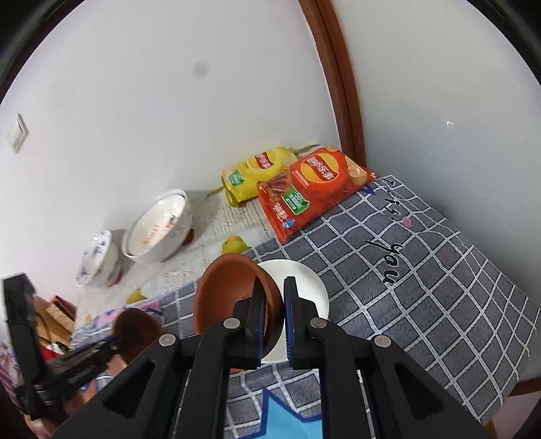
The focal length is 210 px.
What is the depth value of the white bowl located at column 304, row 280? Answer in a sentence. The camera is separated from the white bowl located at column 304, row 280 by 9 in.
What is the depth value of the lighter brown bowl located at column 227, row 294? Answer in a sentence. The camera is separated from the lighter brown bowl located at column 227, row 294 by 5 in.
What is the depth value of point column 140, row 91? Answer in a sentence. The camera is separated from point column 140, row 91 by 12 in.
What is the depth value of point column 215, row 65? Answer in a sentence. The camera is separated from point column 215, row 65 by 13 in.
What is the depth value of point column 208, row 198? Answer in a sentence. The camera is separated from point column 208, row 198 by 20 in.
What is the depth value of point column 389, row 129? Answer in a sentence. The camera is separated from point column 389, row 129 by 15 in.
